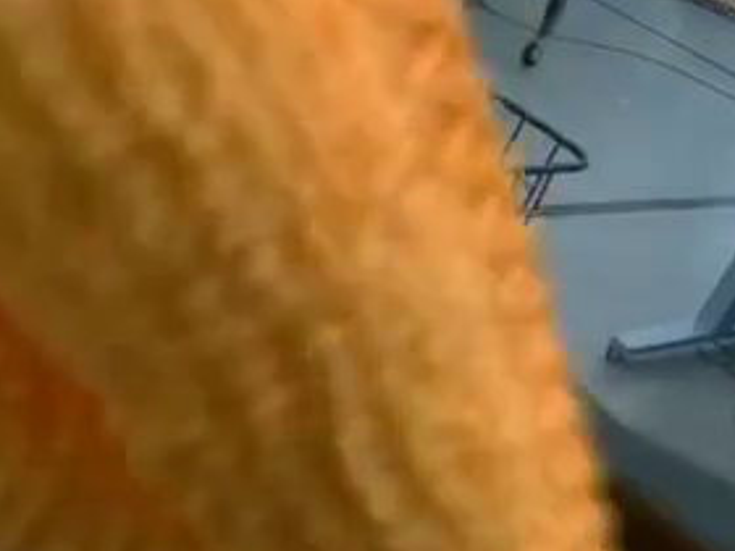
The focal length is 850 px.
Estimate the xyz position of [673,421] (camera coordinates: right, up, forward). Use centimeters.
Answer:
(71.2, -34.1, 203.5)

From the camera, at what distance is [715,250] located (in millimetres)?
2860

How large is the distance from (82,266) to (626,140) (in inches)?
140.97

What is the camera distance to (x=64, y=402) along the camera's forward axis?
5.5 centimetres

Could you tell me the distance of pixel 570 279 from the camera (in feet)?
8.035

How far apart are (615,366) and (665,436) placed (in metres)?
0.236

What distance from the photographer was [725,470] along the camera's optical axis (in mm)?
1937

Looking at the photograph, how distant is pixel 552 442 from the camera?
2.55 inches

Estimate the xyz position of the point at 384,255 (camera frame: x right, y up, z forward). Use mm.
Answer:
(1, 1, 56)

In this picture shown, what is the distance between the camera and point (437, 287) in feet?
0.191

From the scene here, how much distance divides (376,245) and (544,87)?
3747mm

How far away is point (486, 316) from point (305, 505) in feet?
0.060

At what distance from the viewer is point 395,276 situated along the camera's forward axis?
5.6 cm

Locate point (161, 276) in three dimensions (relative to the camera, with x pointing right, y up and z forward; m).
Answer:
(-0.013, 0.000, 0.052)

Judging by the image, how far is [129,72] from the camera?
4.8 cm

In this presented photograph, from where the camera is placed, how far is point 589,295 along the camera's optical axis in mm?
2408
